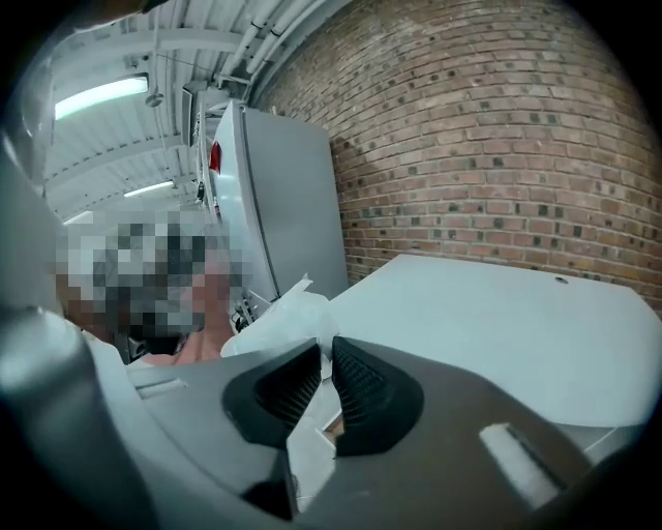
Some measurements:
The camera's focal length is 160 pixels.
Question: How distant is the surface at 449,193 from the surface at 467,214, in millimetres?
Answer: around 119 millimetres

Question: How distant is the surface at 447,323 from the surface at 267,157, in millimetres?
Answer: around 829 millimetres

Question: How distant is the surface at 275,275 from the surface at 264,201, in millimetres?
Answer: around 316 millimetres

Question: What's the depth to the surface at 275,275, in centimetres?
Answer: around 65.7 centimetres

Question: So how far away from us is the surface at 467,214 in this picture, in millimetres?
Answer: around 519 millimetres

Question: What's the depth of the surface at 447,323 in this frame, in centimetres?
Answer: around 30.0 centimetres

